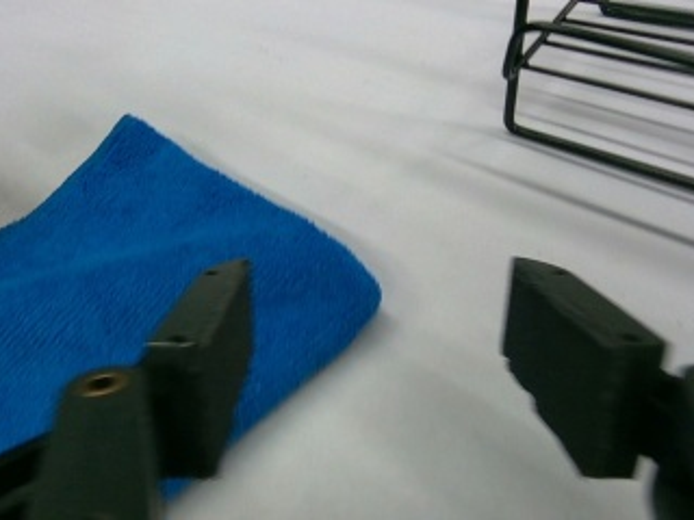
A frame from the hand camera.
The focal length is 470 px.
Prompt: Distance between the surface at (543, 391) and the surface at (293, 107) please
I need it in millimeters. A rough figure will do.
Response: 197

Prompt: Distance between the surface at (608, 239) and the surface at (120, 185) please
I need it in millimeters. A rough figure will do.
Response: 199

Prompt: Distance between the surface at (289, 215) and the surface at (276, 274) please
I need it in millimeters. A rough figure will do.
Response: 25

